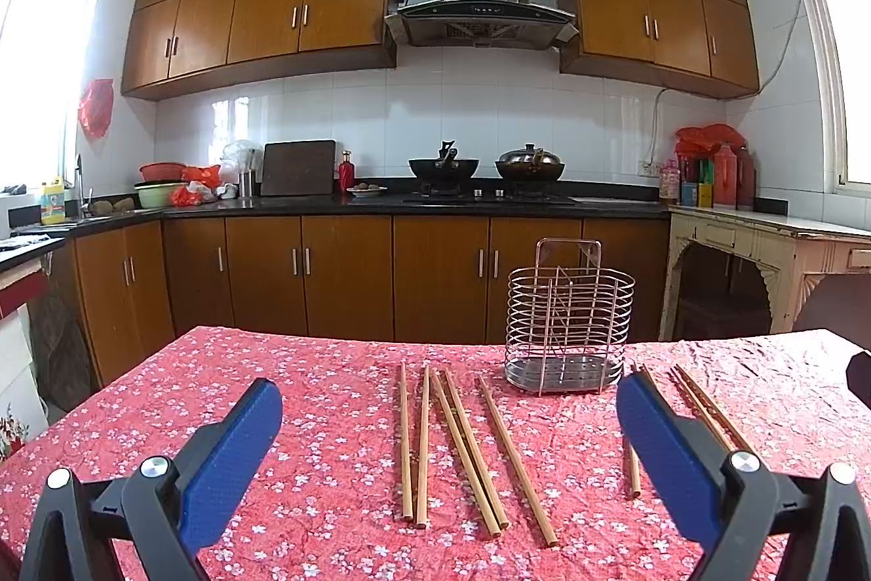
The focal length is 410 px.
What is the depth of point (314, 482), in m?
0.282
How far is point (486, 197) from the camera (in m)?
1.693
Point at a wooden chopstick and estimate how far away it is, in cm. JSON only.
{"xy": [497, 418], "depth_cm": 38.4}
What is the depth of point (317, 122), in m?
2.026
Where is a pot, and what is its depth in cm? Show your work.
Position in the image: (525, 163)
Opposite edges: (496, 161), (563, 163)
Size in pixels = √((563 - 496)² + (163 - 161)²) = 67 px
True size ≈ 30.0 cm
Distance = focal length · true size / size in pixels = 410 · 30.0 / 67 = 183.6 cm
